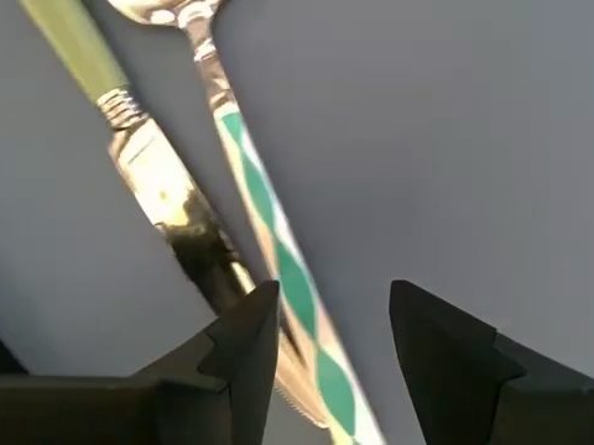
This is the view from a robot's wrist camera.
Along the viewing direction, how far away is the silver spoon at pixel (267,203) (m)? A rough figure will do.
0.11 m.
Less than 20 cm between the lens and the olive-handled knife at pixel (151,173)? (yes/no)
Yes.
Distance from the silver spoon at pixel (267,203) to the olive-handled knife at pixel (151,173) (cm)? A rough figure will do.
3 cm.
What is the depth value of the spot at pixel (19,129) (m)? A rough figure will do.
0.12 m.
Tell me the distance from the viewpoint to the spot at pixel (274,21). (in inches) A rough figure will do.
4 in.
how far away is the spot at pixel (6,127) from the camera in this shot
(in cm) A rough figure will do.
12 cm.
